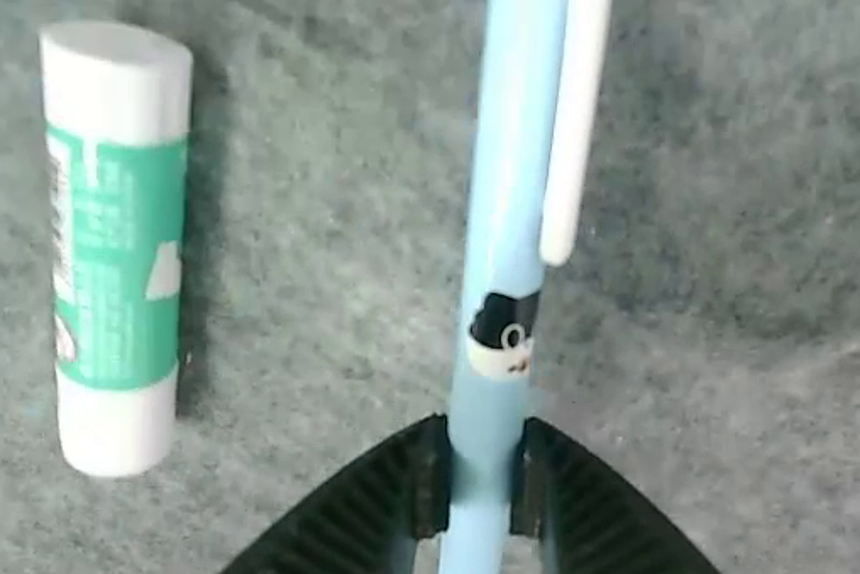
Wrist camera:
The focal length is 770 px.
**Between the white-and-green glue stick at column 115, row 246 and the white clip at column 571, row 156, what's the distance?
[A] 0.116 m [B] 0.082 m**
[B] 0.082 m

**Which is nearer in depth, the white-and-green glue stick at column 115, row 246 or the white clip at column 571, row 156?
[A] the white clip [B] the white-and-green glue stick**
[A] the white clip

**Actual length of the white-and-green glue stick at column 115, row 246, please.
[A] 0.019 m [B] 0.009 m [C] 0.088 m [D] 0.041 m**
[C] 0.088 m

